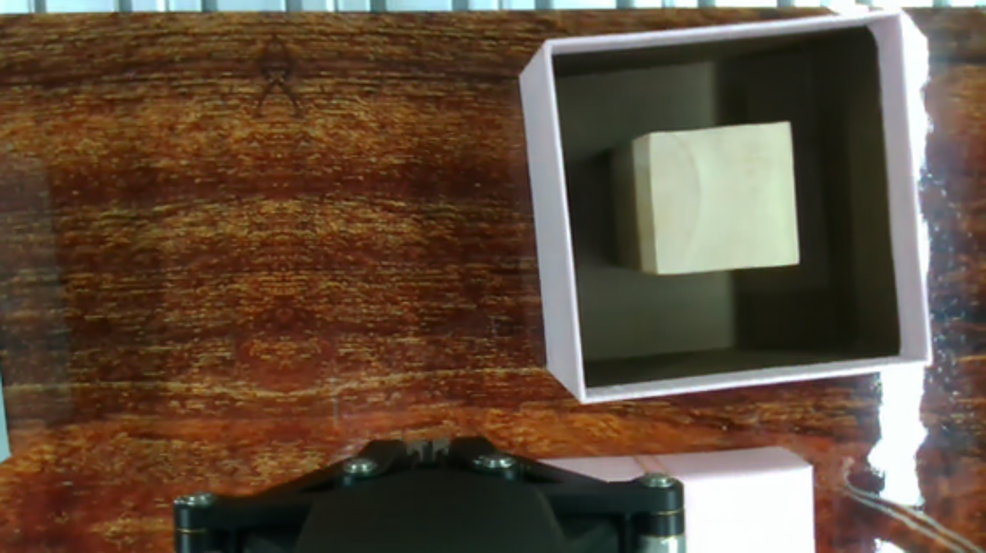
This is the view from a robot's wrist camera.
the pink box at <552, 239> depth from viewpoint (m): 0.34
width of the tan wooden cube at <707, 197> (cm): 7
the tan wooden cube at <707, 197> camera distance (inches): 13
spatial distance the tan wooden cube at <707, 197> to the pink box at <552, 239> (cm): 7
